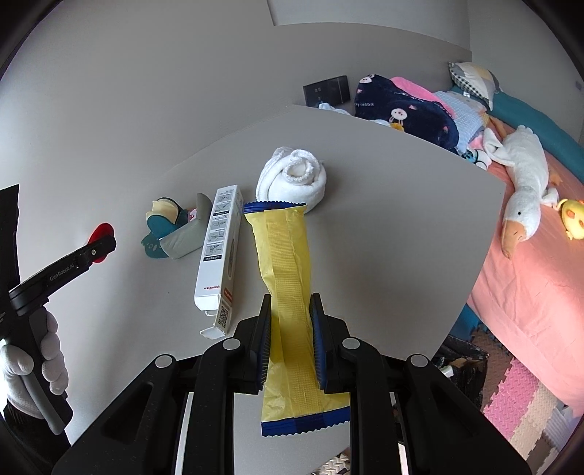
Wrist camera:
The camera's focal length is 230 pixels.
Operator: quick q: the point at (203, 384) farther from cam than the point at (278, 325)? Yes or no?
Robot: No
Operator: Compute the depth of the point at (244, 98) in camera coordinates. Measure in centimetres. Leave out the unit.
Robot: 40
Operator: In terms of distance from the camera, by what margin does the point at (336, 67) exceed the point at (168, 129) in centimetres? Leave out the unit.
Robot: 13
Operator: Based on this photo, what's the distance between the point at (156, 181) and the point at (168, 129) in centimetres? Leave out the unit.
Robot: 11
